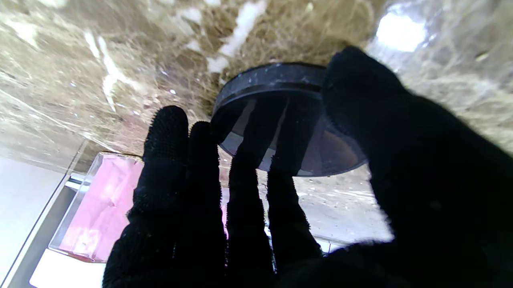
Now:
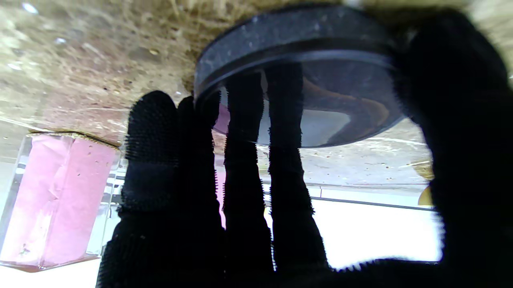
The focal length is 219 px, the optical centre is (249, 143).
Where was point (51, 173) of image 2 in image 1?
[113, 185]
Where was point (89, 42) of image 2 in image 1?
[193, 107]
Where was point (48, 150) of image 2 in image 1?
[115, 167]
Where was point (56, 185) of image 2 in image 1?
[116, 195]
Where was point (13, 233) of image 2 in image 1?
[75, 228]
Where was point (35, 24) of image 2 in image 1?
[169, 96]
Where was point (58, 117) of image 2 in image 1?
[135, 144]
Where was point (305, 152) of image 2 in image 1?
[316, 198]
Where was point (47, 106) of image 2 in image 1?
[134, 136]
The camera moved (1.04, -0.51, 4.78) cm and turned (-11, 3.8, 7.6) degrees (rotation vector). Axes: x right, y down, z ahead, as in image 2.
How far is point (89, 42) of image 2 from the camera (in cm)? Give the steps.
Same point in image 1: (193, 107)
Lens distortion: small
Without the rotation = (193, 107) rotated by (11, -3.8, -7.6) degrees = (167, 70)
Disparity in x = 167 − 89 = 78 px
Pixels from centre = 167 − 249 = -82 px
Depth = (focal length × move right − pixels from centre × move ahead) ÷ disparity = (219 × 1.04 − (-82) × 4.78) ÷ 78 = (227.76 − (-391.96)) ÷ 78 = 619.72 ÷ 78 = 7.9 cm
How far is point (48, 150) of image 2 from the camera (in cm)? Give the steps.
Same point in image 1: (115, 167)
Lens distortion: small
Without the rotation = (115, 167) rotated by (11, -3.8, -7.6) degrees = (98, 144)
Disparity in x = 98 − 48 = 50 px
Pixels from centre = 98 − 249 = -151 px
Depth = (focal length × move right − pixels from centre × move ahead) ÷ disparity = (219 × 1.04 − (-151) × 4.78) ÷ 50 = (227.76 − (-721.78)) ÷ 50 = 949.54 ÷ 50 = 19.0 cm
